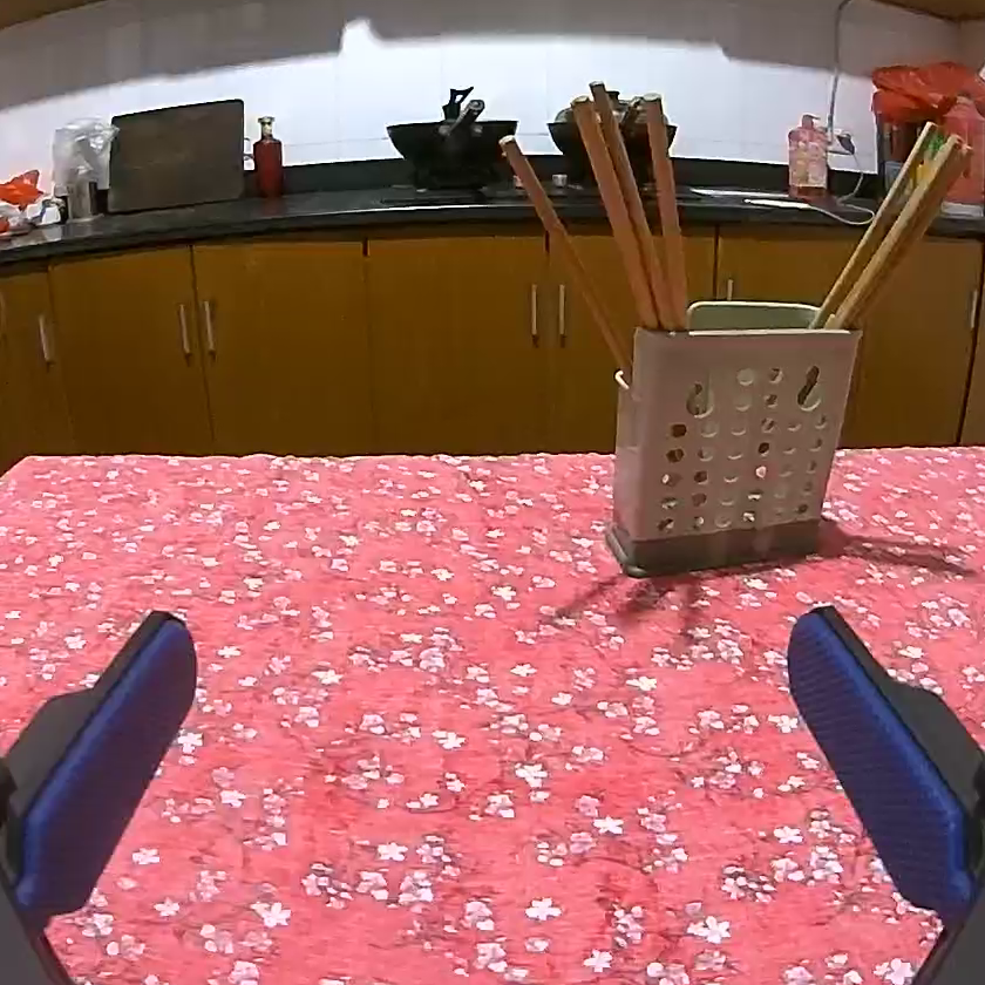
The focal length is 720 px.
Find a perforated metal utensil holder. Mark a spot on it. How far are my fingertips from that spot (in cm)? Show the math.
Where the fingertips would meet: at (493, 607), depth ≈ 13.1 cm
Perforated metal utensil holder: at (728, 419), depth ≈ 37.1 cm
Forward = object depth − fingertip depth = 37.1 − 13.1 = 24.0 cm
Right of the fingertips ≈ 12.5 cm
Down from the fingertips ≈ -3.5 cm
Straight-line distance = √(forward² + right² + down²) = √(24.0² + 12.5² + (-3.5)²) = 27.3 cm
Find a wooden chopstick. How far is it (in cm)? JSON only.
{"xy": [624, 244], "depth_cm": 32.3}
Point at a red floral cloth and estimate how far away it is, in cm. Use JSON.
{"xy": [494, 847], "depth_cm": 22.7}
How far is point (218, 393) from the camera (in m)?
1.527
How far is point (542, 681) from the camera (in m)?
0.317
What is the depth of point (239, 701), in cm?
29.5
